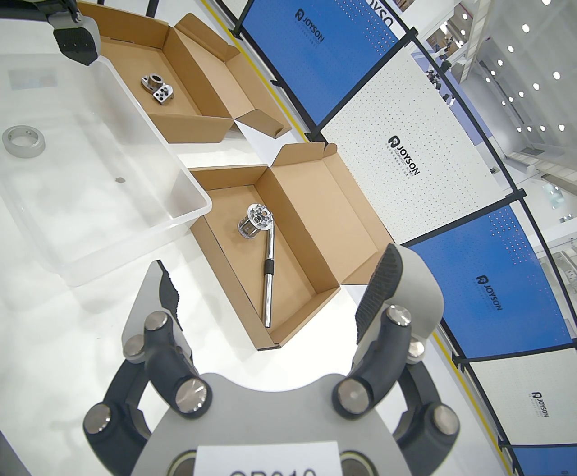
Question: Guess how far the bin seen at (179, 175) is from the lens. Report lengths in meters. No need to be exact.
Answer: Estimated at 0.31 m.

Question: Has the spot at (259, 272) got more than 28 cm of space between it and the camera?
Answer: yes

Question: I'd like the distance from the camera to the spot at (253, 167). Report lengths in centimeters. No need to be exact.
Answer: It's about 46 cm away.

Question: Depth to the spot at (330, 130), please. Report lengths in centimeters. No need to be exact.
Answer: About 202 cm.

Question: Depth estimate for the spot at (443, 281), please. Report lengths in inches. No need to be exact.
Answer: Close to 74 in.

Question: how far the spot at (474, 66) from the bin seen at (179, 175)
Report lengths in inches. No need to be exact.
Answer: It comes to 238 in.

